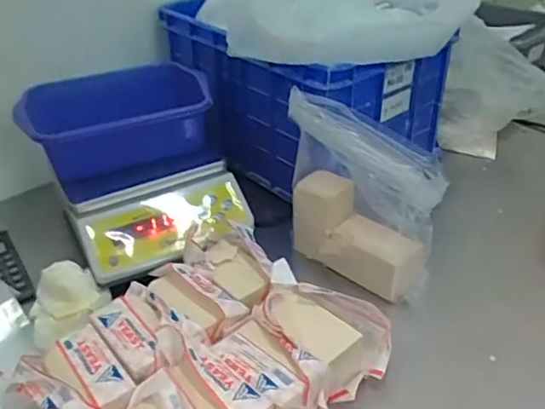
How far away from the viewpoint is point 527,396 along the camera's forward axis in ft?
2.428

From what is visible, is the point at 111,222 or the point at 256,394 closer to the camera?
the point at 256,394

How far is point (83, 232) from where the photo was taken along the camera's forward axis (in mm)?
834

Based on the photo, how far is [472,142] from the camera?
1.176 m

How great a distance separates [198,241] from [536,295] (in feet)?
1.599

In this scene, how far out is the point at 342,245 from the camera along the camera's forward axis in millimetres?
826

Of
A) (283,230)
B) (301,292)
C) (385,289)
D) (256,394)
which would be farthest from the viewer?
(283,230)

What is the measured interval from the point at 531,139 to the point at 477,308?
55.3 cm

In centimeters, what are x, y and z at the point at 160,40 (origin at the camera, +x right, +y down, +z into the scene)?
(-26.4, -38.7, 135.4)

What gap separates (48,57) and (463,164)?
3.760 ft

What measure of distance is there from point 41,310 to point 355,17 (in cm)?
67.2

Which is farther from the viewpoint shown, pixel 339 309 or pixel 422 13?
pixel 422 13

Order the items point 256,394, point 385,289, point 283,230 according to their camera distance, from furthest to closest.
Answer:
1. point 283,230
2. point 385,289
3. point 256,394

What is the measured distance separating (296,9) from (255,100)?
22.5 centimetres

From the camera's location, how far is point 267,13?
114.2 centimetres

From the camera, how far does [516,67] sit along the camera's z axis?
1054mm

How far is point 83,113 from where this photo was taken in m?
0.987

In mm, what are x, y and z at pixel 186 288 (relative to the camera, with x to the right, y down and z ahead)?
(-111, 107, 734)

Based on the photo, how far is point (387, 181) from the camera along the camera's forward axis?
0.743 m

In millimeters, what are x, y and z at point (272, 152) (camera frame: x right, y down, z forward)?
(1, -93, 1014)

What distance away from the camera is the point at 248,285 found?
749 mm

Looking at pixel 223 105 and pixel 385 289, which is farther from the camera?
pixel 223 105

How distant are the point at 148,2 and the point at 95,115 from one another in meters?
0.522
